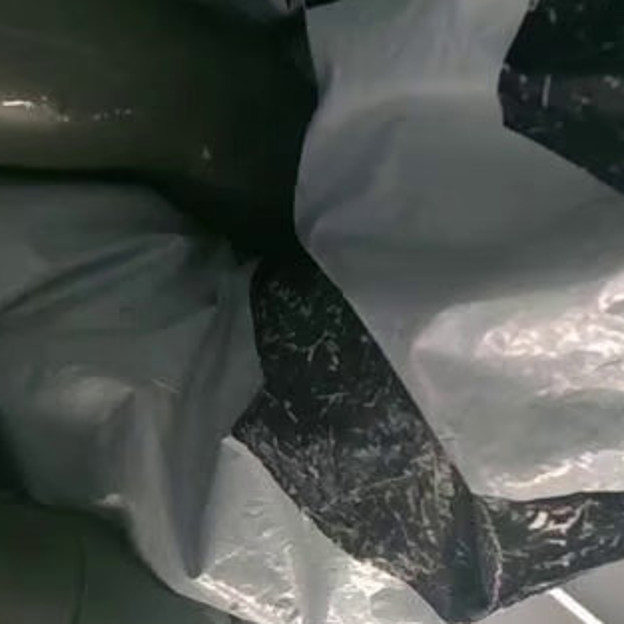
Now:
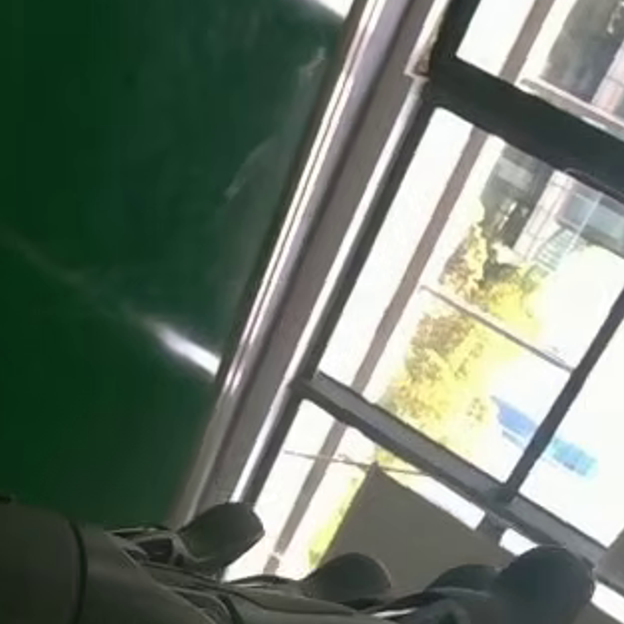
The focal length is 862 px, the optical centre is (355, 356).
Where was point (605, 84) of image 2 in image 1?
out of view
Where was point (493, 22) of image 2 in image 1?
out of view
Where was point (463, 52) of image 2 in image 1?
out of view
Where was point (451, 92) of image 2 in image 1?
out of view
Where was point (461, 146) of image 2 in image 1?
out of view
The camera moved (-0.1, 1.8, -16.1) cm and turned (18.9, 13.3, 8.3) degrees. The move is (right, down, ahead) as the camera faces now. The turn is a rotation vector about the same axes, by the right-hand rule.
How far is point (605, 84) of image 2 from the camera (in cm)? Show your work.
In image 1: out of view, so can't triangulate
Depth ≈ 288.4 cm
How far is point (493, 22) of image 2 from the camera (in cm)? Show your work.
In image 1: out of view, so can't triangulate
Depth ≈ 293.6 cm
